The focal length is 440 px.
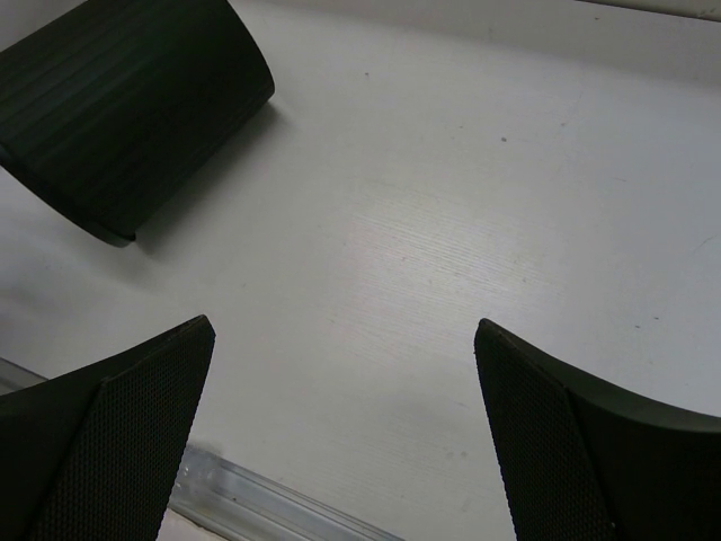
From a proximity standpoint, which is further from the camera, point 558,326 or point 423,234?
point 423,234

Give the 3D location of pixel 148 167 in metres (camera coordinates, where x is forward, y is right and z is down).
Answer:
(0.476, -0.231, -0.119)

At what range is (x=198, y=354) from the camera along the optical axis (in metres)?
0.140

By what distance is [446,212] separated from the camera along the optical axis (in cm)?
53.9

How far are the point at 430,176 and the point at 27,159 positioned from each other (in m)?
0.424

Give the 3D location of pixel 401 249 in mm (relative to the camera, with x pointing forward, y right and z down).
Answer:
(539, 50, -34)

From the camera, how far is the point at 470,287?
516 millimetres

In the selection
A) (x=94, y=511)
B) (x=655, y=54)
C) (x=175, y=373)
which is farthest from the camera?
(x=655, y=54)

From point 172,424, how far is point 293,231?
18.08 inches

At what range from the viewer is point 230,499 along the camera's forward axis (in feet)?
1.682

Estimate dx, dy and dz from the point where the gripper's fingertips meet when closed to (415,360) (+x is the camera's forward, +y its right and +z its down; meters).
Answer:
(0.360, 0.069, 0.079)

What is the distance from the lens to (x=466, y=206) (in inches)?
21.14

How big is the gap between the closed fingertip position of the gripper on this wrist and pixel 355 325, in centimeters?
38.2

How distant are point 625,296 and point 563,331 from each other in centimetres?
7.9

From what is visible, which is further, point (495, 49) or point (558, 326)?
point (495, 49)

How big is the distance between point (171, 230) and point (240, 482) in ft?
1.105

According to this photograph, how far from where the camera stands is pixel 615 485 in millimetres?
67

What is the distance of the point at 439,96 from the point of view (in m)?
0.574

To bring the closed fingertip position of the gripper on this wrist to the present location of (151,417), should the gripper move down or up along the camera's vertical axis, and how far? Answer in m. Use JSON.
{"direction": "down", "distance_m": 0.018}

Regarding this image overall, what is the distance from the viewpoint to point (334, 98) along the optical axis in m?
0.598

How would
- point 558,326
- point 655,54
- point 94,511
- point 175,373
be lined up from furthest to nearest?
point 655,54 > point 558,326 > point 175,373 > point 94,511

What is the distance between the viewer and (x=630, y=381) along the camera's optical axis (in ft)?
1.533

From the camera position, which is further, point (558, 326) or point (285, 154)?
point (285, 154)

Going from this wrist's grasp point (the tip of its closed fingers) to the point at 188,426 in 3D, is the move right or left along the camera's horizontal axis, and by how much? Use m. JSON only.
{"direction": "left", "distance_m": 0.046}

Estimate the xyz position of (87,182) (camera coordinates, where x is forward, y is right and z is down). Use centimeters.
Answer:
(43.9, -27.5, -9.6)

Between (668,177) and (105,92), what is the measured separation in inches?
24.28

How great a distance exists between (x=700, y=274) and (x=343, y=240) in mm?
404
